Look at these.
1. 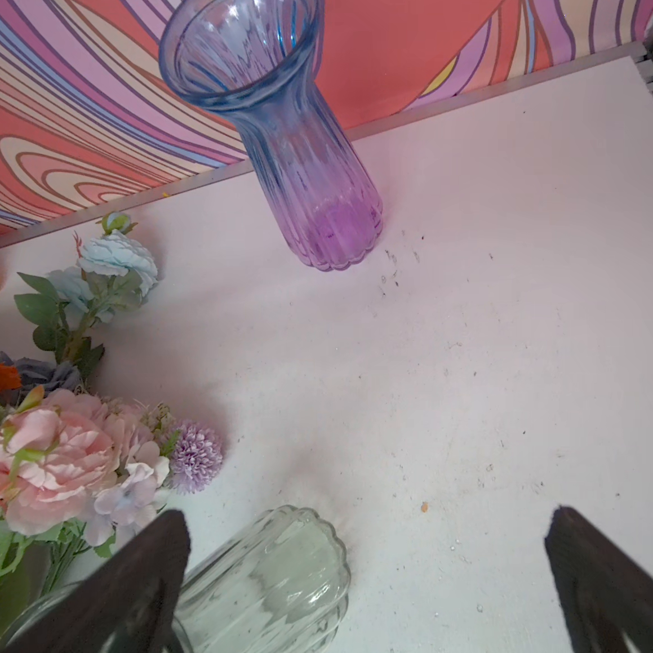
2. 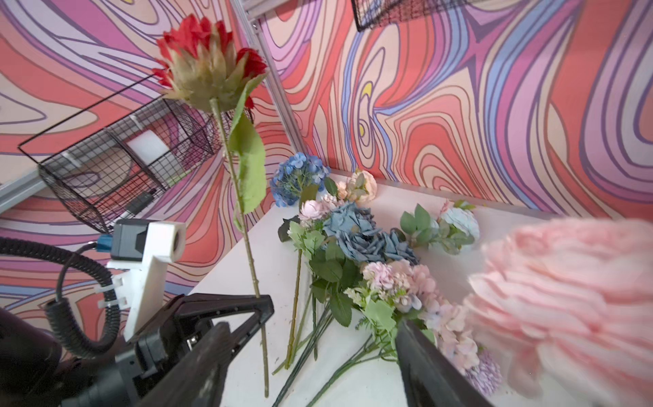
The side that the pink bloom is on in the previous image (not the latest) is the left.
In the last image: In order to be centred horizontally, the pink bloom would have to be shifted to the left.
